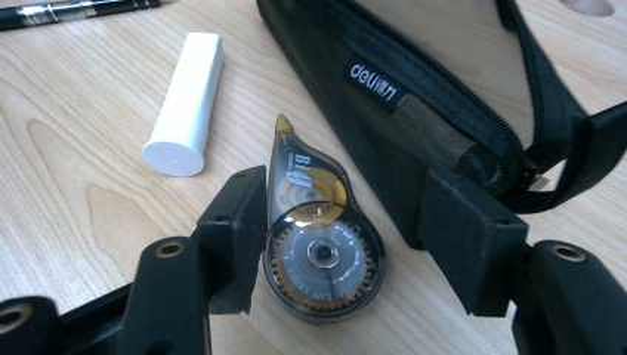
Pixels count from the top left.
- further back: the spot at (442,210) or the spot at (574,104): spot at (574,104)
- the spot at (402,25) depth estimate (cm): 24.4
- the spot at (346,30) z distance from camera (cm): 10.9
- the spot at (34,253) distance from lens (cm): 13.3
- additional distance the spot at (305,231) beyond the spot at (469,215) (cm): 2.8
